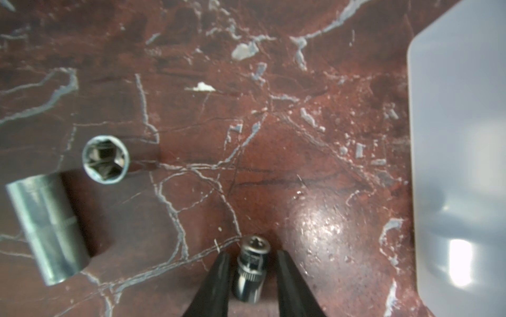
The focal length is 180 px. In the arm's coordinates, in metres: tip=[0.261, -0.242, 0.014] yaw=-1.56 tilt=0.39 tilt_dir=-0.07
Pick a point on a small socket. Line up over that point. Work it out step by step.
Small socket: at (250, 267)
Spot straight below the gripper: (252, 258)
Offset right in the image ~ -0.001 m
Offset up in the image ~ -0.001 m
Image right, in the arm's axes = (cos(yaw), sin(yaw)) = (cos(-1.56), sin(-1.56)) = (0.011, -1.000)
Image up, in the arm's axes = (-sin(yaw), cos(yaw)) = (1.000, 0.011)
Move = offset right * image right + offset up * image up = -0.001 * (0.011, -1.000) + (-0.001) * (1.000, 0.011) = (-0.001, 0.001) m
Target = tip + move = (0.261, -0.242) + (-0.001, 0.001) = (0.260, -0.241) m
Distance to move = sqrt((-0.001)**2 + 0.001**2) = 0.001 m
Lined up before moving (within 0.02 m)? 0.001 < 0.02, so yes
